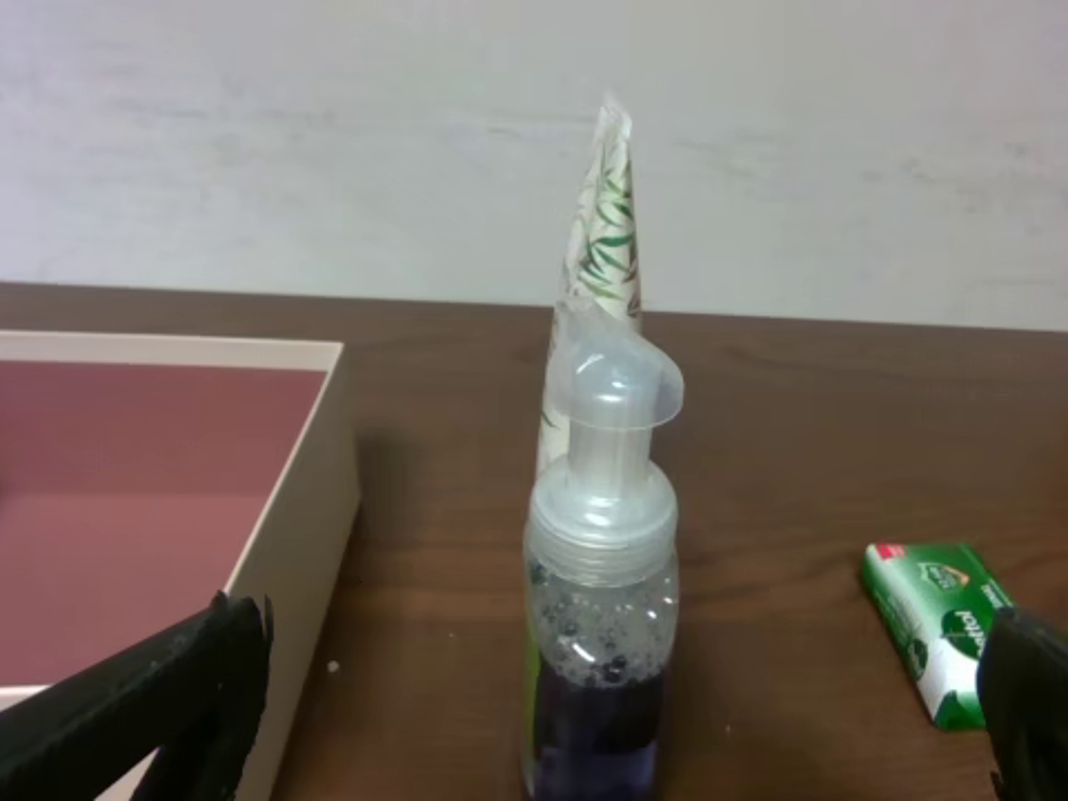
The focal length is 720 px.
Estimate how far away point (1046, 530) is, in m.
0.410
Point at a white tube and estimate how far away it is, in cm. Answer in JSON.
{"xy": [601, 223], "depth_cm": 25.2}
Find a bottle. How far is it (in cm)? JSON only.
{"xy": [601, 601], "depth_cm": 18.7}
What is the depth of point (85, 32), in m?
0.482
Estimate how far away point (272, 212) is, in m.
0.555
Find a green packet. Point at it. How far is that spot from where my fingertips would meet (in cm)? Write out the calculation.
Where the fingertips would meet: at (619, 662), depth: about 9.5 cm
Green packet: at (937, 624), depth: about 30.1 cm
Ahead = object depth - fingertip depth = 30.1 - 9.5 = 20.6 cm
Right of the fingertips: about 13.3 cm
Down from the fingertips: about 6.0 cm
Total distance = sqrt(ahead^2 + right^2 + down^2) = sqrt(20.6^2 + 13.3^2 + 6.0^2) = 25.2 cm
